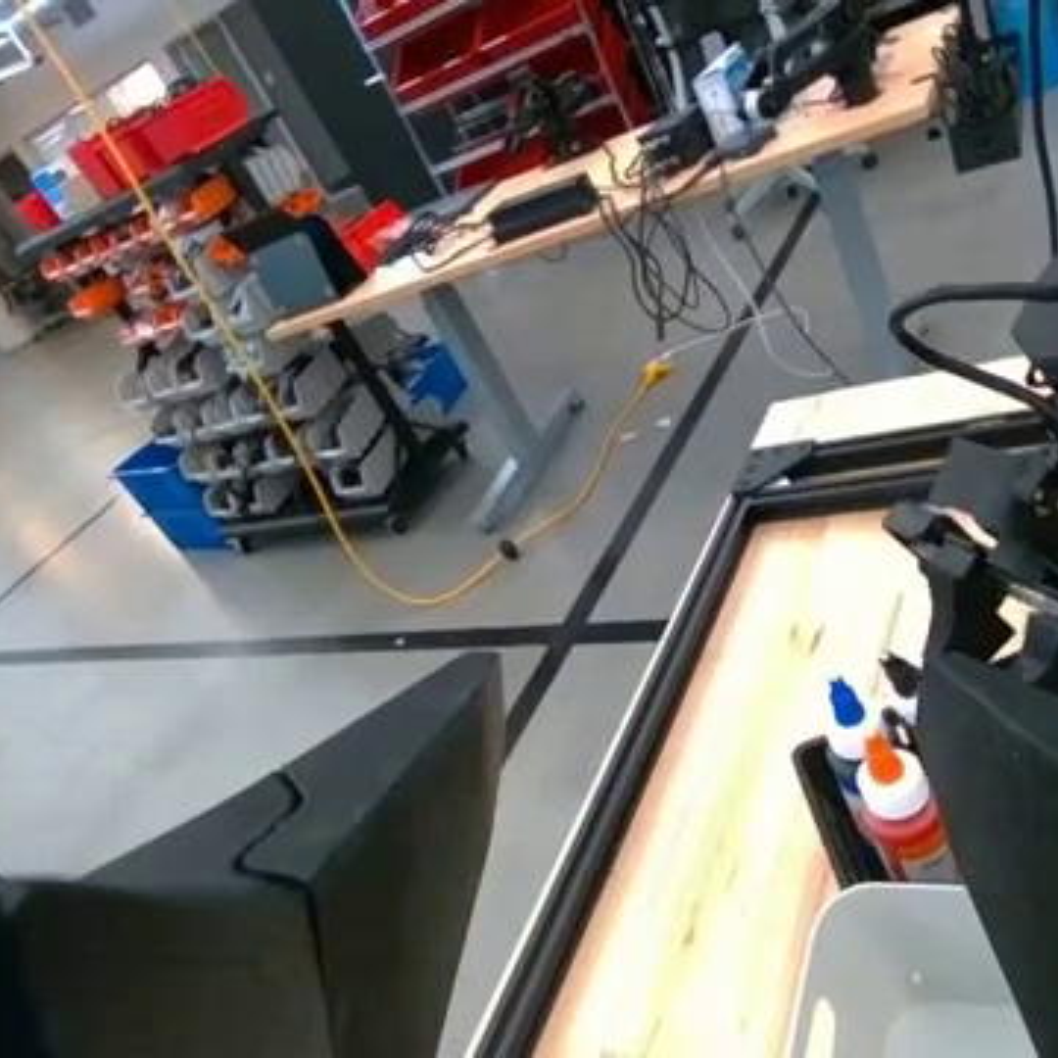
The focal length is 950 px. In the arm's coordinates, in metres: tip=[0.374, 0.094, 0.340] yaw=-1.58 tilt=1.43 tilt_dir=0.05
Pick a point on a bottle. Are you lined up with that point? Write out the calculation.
Bottle: pixel (900, 821)
Where the gripper would land if lowered straight down: below the image
Offset right in the image ~ 0.005 m
Offset up in the image ~ 0.197 m
Image right, in the arm's axes = (cos(yaw), sin(yaw)) = (cos(-1.58), sin(-1.58)) = (-0.009, -1.000)
Image up, in the arm's axes = (-sin(yaw), cos(yaw)) = (1.000, -0.009)
Move = offset right * image right + offset up * image up = 0.005 * (-0.009, -1.000) + 0.197 * (1.000, -0.009) = (0.197, -0.007) m
Target = tip + move = (0.374, 0.094) + (0.197, -0.007) = (0.571, 0.087) m
Distance to move = sqrt(0.197**2 + (-0.007)**2) = 0.197 m
Lined up (within 0.02 m)? 0.197 >= 0.02, so no
